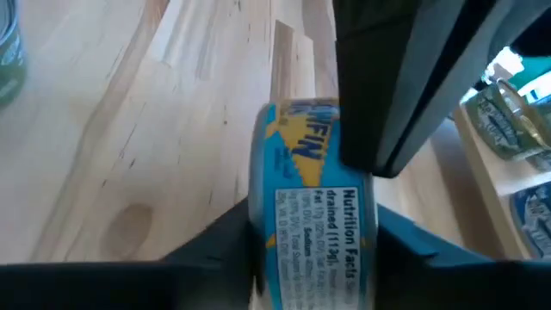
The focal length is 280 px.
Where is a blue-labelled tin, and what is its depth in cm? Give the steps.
Location: (314, 173)
Edge pixels: (248, 204), (374, 204)
Apparent size = 374 − 248 = 126 px
Real size ≈ 3.4 cm
Distance from the camera = focal length × real size / apparent size = 280 × 3.4 / 126 = 7.6 cm
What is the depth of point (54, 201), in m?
0.115
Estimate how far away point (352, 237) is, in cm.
7.2
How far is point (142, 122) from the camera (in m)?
0.151
